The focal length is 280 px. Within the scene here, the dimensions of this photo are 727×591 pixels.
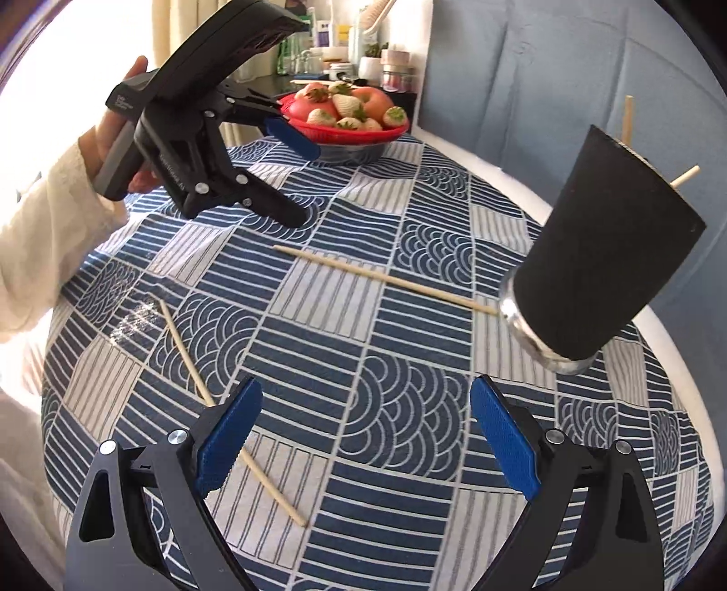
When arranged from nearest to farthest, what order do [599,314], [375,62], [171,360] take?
[599,314]
[171,360]
[375,62]

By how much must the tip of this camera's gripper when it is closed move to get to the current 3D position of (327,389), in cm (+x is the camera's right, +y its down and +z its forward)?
(-2.2, 1.5, 3.1)

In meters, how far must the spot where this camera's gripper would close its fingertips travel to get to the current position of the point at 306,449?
0.06

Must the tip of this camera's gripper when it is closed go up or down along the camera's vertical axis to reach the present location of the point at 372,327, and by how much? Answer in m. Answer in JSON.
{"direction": "up", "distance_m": 0.020}

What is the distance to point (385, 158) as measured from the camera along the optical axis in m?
0.36

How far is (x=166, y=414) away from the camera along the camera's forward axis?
0.446 ft

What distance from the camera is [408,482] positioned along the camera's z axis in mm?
128

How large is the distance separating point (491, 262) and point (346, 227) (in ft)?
0.46

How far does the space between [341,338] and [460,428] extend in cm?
9.5

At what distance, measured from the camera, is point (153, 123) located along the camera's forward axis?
3.62 inches

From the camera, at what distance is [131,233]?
0.24m

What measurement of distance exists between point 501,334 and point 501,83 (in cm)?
39.7

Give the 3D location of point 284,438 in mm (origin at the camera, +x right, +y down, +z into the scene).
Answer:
(-44, 76, 140)

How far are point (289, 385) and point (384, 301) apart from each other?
0.296ft

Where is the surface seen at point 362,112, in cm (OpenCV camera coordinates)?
(0.1, -22.8, 28.2)

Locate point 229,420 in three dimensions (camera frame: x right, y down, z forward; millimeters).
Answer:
(-44, 39, 80)

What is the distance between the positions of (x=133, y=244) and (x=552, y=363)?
0.42 metres

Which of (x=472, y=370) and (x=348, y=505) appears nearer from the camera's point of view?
(x=348, y=505)

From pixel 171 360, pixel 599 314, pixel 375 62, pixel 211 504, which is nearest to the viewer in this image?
pixel 211 504

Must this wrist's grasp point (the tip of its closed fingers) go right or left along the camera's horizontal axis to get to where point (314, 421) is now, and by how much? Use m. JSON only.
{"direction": "left", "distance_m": 0.028}

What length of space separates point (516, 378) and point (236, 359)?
0.628ft

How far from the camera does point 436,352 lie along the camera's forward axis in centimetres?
18.1

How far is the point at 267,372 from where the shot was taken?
16.4 centimetres

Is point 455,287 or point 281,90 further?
point 281,90

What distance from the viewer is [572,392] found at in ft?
0.54

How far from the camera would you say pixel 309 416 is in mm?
149

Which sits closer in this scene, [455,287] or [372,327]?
[372,327]
